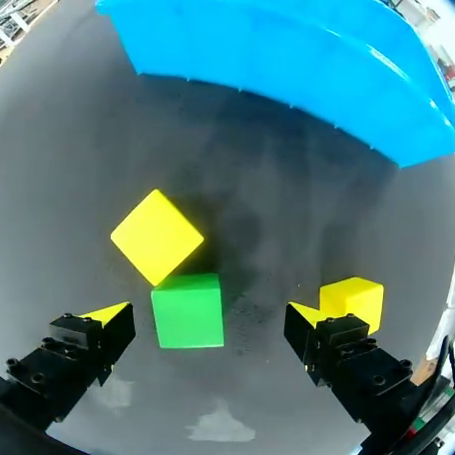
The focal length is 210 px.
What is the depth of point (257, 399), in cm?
11.0
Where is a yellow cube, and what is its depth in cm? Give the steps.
Location: (157, 235)
Endpoints: (131, 211), (180, 263)
Size in pixels = √((180 − 131)² + (263 − 211)²) = 71 px
Physical size ≈ 2.9 cm
Distance = focal length × physical size / size in pixels = 210 × 2.9 / 71 = 8.6 cm
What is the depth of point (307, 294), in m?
0.11
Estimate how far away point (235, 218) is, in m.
0.11
